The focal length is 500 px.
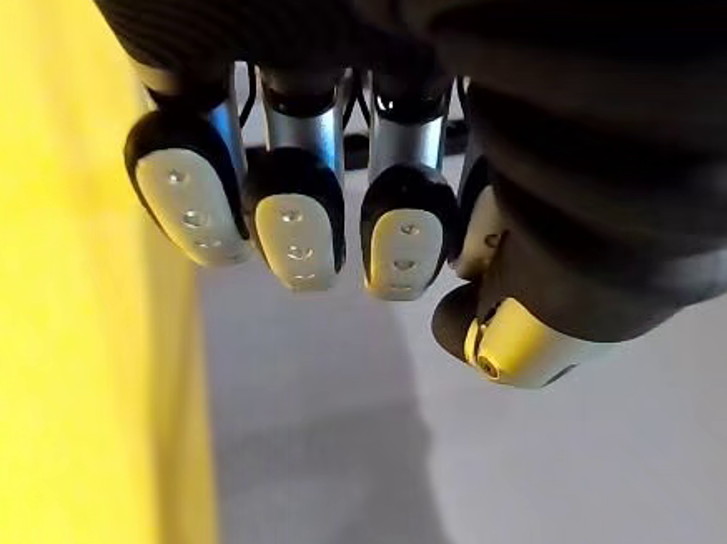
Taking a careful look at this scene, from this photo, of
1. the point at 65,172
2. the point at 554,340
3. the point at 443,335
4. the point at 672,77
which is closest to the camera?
the point at 672,77

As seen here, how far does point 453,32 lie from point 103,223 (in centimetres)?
14.8

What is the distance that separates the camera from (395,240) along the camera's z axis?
0.112 m

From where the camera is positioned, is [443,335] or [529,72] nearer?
[529,72]

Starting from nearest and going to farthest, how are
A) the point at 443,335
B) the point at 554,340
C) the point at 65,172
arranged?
the point at 554,340 → the point at 443,335 → the point at 65,172

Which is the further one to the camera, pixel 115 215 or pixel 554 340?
pixel 115 215

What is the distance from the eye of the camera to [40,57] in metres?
0.178

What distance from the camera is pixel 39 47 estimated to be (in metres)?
0.179

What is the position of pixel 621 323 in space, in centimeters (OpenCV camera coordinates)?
(3.2, 0.7, 6.0)

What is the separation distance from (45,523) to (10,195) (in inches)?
3.46

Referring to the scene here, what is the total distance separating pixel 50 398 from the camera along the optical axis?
13.7cm

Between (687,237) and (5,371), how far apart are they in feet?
0.486

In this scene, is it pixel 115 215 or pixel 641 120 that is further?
pixel 115 215

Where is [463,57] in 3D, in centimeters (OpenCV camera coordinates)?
(1.2, -2.6, 6.3)

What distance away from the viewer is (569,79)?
0.189ft

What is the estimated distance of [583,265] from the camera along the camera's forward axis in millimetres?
56

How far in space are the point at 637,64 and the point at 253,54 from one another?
0.055m

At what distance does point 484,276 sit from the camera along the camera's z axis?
8.8cm

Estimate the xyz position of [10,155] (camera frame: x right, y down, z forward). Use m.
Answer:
(-0.099, -0.032, 0.156)

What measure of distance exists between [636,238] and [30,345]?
14.5 centimetres

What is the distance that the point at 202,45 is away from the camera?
0.264 feet

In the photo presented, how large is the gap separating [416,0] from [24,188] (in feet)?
0.454

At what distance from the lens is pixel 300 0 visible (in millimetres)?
68
